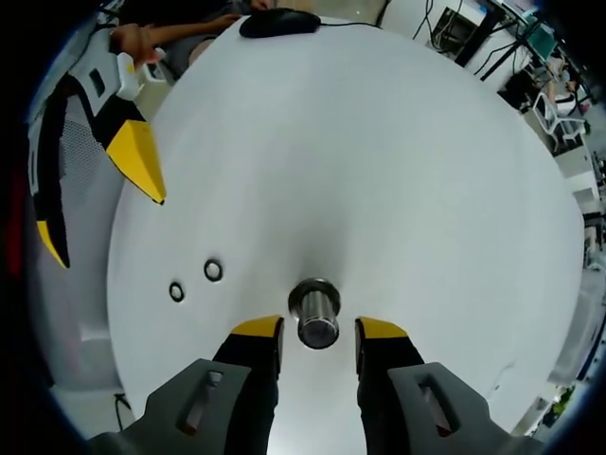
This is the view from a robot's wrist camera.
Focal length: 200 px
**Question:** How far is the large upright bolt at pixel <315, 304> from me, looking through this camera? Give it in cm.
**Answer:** 10.4

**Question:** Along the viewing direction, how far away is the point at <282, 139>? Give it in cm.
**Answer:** 15.3

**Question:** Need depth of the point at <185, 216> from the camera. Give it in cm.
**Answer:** 15.0

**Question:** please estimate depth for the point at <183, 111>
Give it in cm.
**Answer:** 15.9

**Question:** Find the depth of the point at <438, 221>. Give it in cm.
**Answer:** 14.8

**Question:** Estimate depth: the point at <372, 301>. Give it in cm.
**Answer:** 14.3

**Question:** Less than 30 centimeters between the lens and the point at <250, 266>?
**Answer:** Yes.

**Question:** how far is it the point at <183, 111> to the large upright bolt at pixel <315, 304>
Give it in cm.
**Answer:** 22.8

